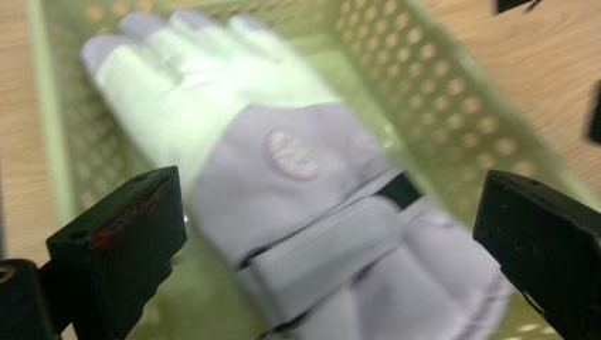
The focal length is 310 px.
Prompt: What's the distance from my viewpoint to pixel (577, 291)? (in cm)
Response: Its depth is about 6.0 cm.

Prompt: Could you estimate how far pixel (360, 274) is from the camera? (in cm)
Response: The depth is 13.6 cm.

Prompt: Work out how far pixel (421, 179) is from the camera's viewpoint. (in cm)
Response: The camera is 22.9 cm from pixel (421, 179).

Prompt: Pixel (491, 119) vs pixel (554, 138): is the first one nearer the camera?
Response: Yes

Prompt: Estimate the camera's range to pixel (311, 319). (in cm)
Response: 12.3 cm.

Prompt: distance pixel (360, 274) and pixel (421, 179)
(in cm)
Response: Somewhere around 11.9 cm.

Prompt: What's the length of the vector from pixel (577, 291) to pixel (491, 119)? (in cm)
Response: It's about 13.4 cm.

